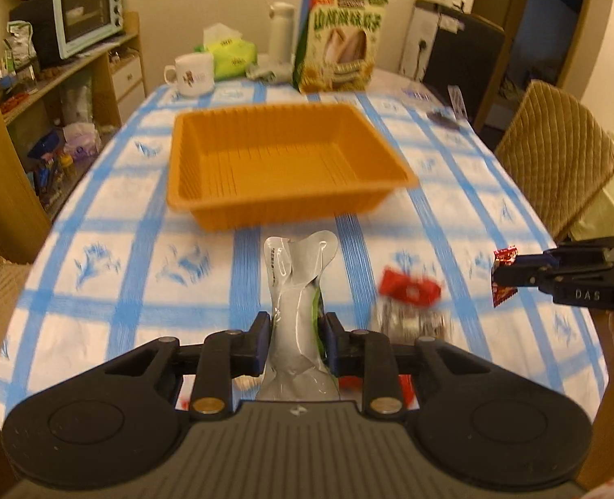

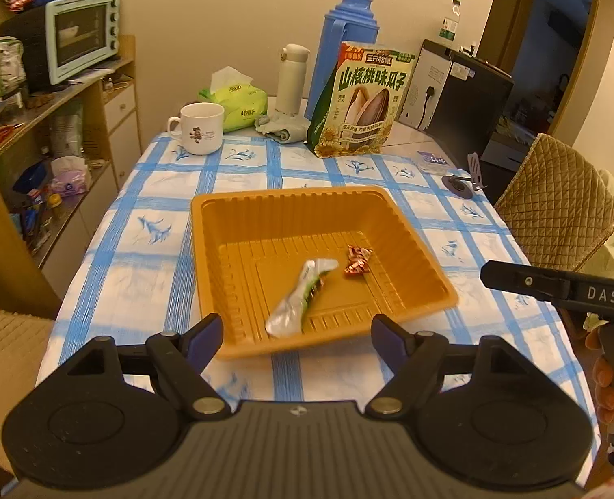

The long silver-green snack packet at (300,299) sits 32 cm from the camera.
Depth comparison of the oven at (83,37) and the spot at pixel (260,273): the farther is the oven at (83,37).
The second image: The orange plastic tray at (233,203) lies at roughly 37 cm from the camera.
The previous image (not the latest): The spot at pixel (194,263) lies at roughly 30 cm from the camera.
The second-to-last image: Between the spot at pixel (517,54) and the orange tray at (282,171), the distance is 448 cm.
